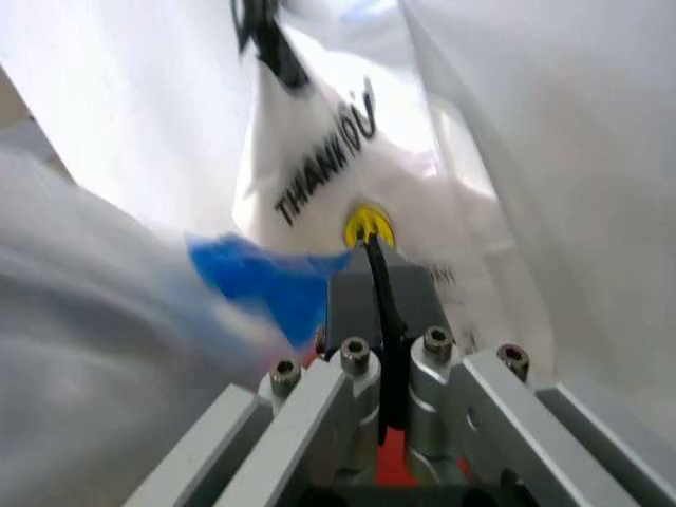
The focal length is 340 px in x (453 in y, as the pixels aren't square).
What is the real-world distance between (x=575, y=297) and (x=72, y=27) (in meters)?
0.85

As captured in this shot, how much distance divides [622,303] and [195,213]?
0.64 m

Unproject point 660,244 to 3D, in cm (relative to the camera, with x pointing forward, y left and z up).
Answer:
(28.3, -27.5, 0.7)

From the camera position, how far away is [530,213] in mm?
329

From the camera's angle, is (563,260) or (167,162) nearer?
(563,260)

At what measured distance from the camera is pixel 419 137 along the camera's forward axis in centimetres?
26.8

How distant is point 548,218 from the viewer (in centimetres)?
32.2

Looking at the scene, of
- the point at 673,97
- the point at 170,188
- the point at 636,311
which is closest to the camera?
the point at 673,97

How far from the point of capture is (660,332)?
30.8 cm

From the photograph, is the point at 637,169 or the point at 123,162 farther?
the point at 123,162

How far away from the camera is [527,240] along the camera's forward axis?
341 mm

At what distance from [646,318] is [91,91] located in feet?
2.98

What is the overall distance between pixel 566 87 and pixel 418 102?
4.89 inches

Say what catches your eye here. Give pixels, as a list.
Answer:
- blue handle strip (264,277)

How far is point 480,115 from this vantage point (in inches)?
12.55

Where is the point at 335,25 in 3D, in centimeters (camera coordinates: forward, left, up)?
(35.1, -0.2, 17.7)

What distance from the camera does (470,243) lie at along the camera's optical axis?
10.67 inches

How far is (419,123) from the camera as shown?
0.879ft
